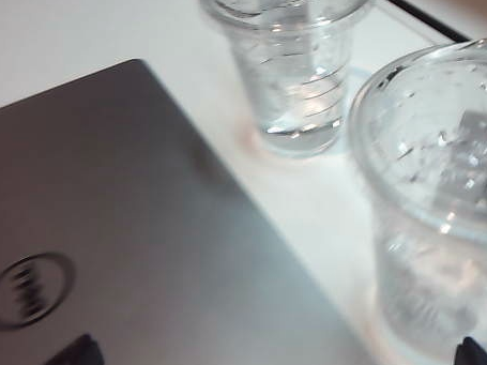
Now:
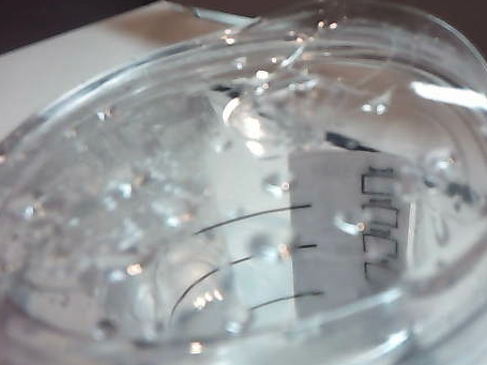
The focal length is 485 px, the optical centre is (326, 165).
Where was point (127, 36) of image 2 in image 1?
out of view
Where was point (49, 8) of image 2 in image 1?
out of view
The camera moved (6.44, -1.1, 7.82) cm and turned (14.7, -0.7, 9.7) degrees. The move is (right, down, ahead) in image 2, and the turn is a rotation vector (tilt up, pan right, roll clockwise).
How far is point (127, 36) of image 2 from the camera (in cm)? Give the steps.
Match in image 1: out of view, so can't triangulate
Estimated depth ≈ 78.6 cm
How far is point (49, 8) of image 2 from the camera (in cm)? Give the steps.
Match in image 1: out of view, so can't triangulate
Estimated depth ≈ 286.0 cm
